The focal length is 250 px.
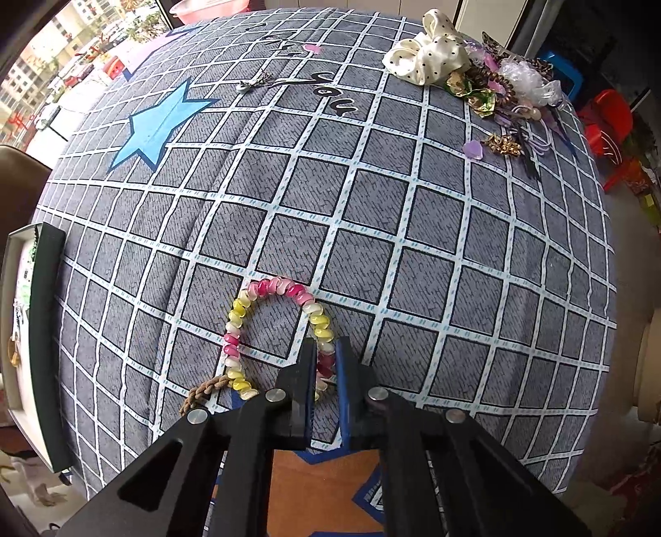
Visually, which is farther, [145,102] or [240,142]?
[145,102]

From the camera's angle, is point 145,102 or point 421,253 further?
point 145,102

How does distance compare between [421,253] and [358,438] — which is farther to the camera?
[421,253]

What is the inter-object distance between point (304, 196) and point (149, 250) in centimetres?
12.0

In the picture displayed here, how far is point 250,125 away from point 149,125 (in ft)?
0.426

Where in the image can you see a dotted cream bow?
(430,54)

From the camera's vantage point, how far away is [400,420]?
0.063 meters

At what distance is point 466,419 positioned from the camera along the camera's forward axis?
0.060 meters

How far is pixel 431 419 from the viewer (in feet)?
0.216

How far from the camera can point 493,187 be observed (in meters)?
0.153

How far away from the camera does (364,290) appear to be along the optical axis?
0.145m

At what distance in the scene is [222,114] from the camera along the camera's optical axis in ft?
0.568

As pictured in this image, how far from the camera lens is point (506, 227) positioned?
0.481ft

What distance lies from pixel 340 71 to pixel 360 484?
33.1 cm

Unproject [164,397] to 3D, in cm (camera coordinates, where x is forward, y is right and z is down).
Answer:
(13.8, -11.1, 8.0)

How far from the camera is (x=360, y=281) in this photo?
14.6cm

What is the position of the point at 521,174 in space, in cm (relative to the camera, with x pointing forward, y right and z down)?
(15.3, 16.8, -9.2)

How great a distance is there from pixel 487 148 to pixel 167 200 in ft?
0.855
